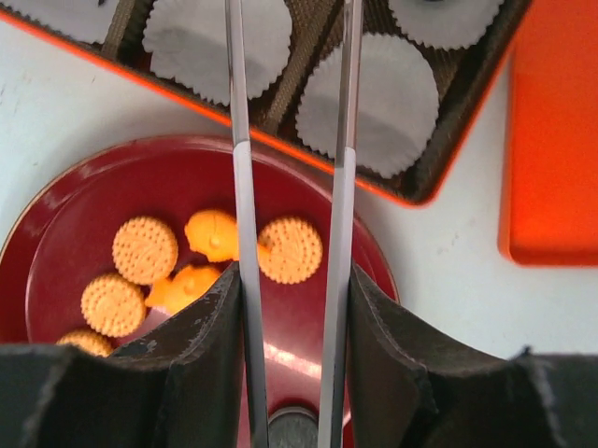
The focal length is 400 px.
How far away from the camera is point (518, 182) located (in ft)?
0.958

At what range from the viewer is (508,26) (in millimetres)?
229

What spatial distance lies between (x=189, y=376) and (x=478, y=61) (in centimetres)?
25.8

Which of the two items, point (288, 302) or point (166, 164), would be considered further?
point (288, 302)

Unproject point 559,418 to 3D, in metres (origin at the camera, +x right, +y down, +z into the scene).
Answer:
(0.020, 0.015, 0.031)

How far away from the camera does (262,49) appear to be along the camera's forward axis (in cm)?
26.1

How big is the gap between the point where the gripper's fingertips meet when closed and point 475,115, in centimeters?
15.3

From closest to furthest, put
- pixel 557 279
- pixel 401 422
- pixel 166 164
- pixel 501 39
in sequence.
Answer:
pixel 401 422 < pixel 501 39 < pixel 166 164 < pixel 557 279

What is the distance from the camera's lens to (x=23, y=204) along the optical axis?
30.1cm

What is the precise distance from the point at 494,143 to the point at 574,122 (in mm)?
57

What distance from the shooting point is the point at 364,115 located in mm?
279

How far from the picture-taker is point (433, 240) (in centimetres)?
30.1

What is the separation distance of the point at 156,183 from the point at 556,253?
0.301m

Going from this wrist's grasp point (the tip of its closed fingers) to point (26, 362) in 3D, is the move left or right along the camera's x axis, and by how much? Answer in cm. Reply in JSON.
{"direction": "left", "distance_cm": 2.1}

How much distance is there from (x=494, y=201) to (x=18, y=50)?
356 millimetres

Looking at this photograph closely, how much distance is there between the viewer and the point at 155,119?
28.7 centimetres

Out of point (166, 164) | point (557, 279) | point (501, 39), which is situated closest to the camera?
point (501, 39)

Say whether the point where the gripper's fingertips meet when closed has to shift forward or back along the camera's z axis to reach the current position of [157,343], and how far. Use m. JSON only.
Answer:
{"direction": "back", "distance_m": 0.072}

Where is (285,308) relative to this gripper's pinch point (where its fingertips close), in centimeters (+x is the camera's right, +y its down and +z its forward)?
(-0.9, 4.8, 15.9)

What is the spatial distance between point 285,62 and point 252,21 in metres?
0.034

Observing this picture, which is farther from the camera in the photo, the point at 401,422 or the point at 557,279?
the point at 557,279

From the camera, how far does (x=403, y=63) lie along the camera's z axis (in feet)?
0.859

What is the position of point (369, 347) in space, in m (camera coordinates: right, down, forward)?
(0.015, 0.027, 0.087)

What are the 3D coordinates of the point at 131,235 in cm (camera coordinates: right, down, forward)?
(-12.0, 0.8, 28.8)

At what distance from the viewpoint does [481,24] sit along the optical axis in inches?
9.76

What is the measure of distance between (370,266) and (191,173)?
14.5 cm

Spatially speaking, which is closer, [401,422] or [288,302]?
[401,422]
